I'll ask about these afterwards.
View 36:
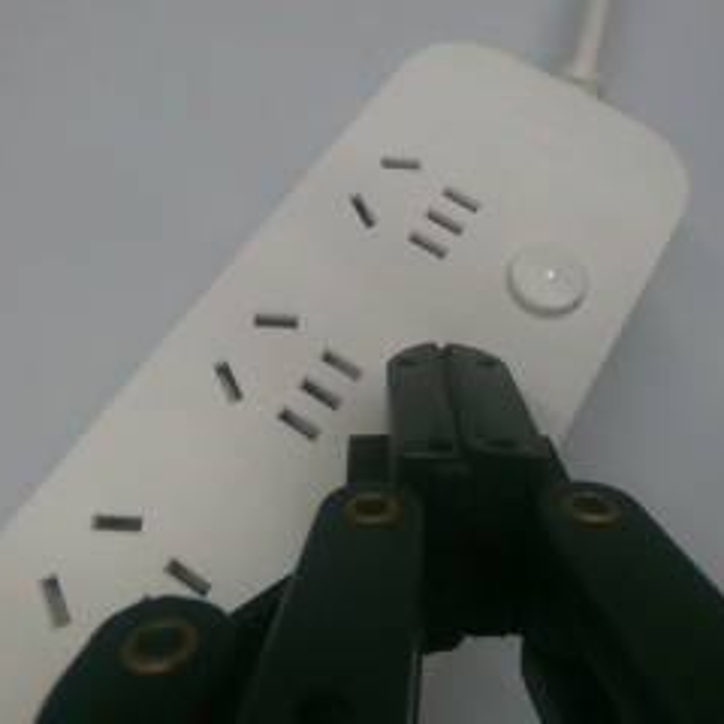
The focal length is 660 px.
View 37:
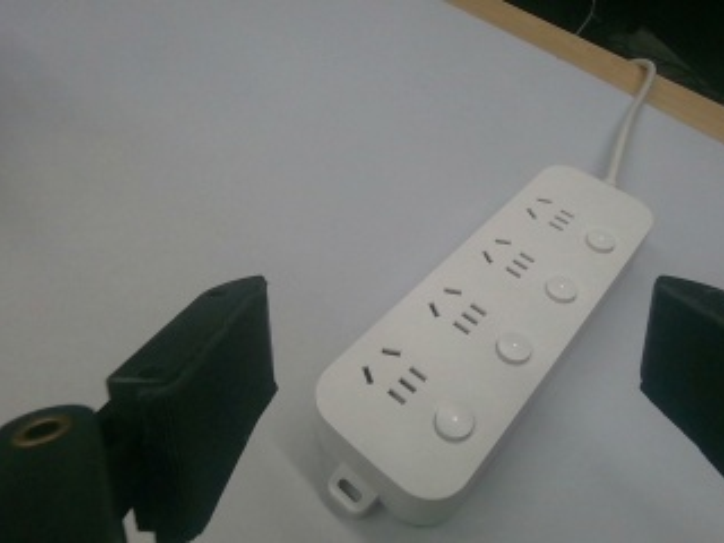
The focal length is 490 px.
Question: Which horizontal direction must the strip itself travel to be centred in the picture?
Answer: left

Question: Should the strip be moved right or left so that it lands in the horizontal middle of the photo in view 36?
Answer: right

